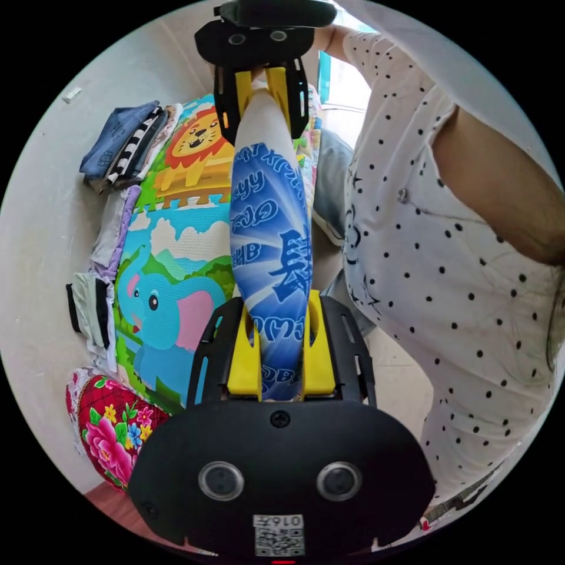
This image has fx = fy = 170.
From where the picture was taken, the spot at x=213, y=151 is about 18.3 in away.
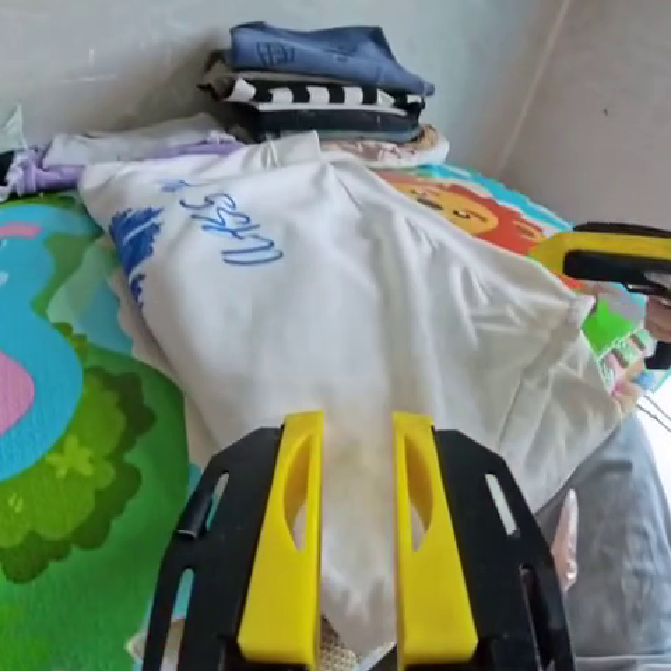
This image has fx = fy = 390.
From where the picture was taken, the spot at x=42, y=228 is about 19.1 in away.
